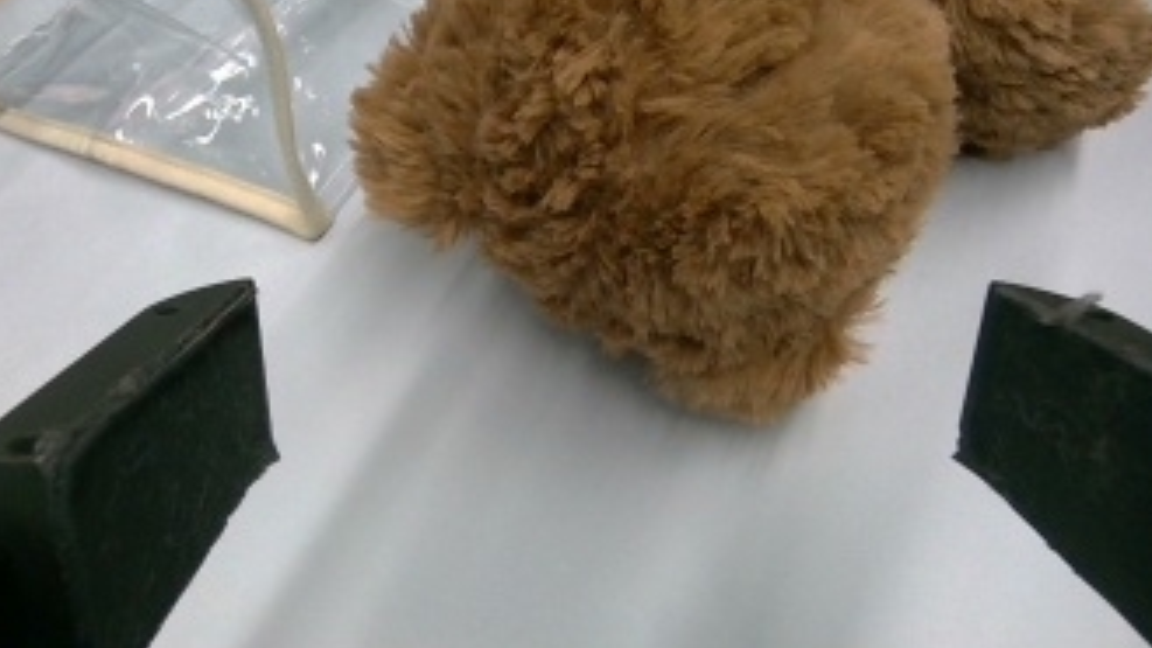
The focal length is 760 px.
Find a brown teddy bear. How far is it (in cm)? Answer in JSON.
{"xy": [740, 22], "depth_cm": 13.8}
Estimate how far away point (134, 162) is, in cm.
29.1
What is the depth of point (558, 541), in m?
0.197
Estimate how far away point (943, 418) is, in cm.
20.3
